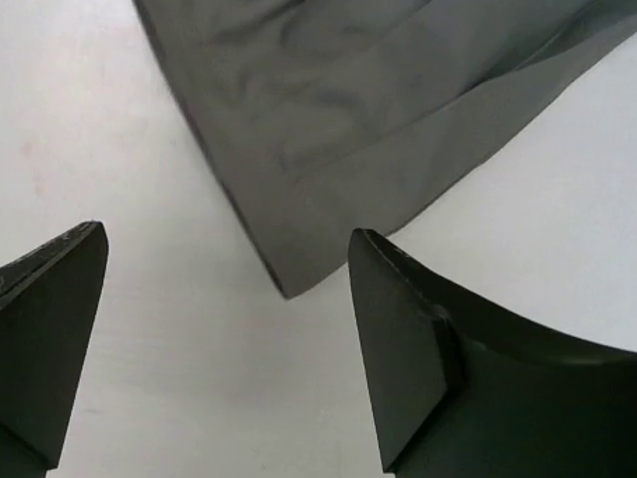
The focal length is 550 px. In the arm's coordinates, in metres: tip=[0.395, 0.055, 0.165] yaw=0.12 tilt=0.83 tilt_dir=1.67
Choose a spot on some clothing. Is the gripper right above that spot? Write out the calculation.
Clothing: at (361, 46)
Where the gripper would land: (231, 196)
Offset right in the picture ≈ 0.070 m
Offset up in the picture ≈ 0.081 m
Picture right, in the arm's axes = (cos(yaw), sin(yaw)) = (cos(0.12), sin(0.12)) = (0.993, 0.120)
Picture up, in the arm's axes = (-sin(yaw), cos(yaw)) = (-0.120, 0.993)
Move = offset right × picture right + offset up × picture up = 0.070 × (0.993, 0.120) + 0.081 × (-0.120, 0.993) = (0.060, 0.089) m
New position = tip + move = (0.395, 0.055) + (0.060, 0.089) = (0.455, 0.144) m
Distance to move = √(0.060² + 0.089²) = 0.107 m
Lined up (within 0.02 m)? 0.107 ≥ 0.02, so no
